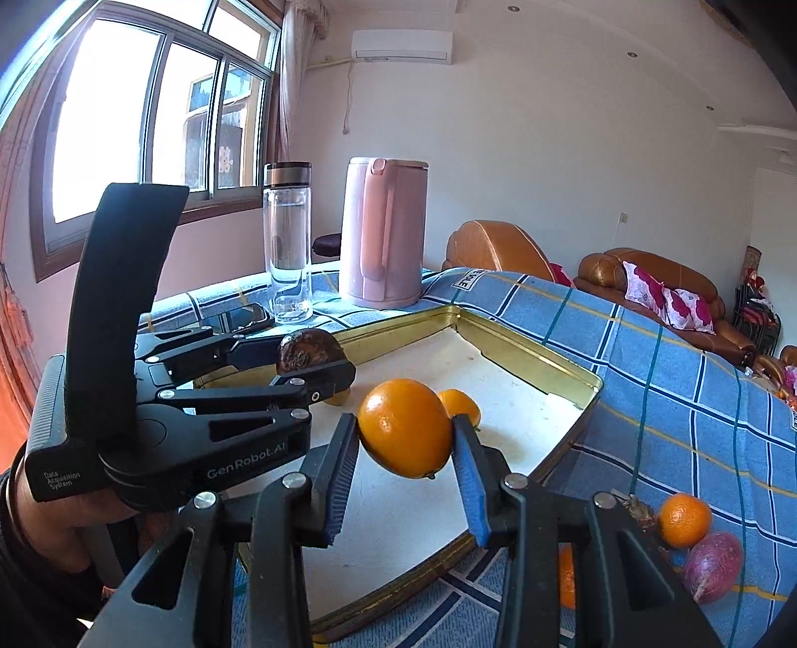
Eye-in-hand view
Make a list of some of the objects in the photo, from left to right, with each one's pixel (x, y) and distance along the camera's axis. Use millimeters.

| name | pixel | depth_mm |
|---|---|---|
| clear glass bottle | [287, 193] | 331 |
| brown round vegetable | [303, 348] | 177 |
| pink kettle | [384, 220] | 358 |
| brown leather sofa | [487, 244] | 1316 |
| metal tray | [535, 365] | 283 |
| pink white pillow | [561, 277] | 1749 |
| pink white pillow | [642, 289] | 1767 |

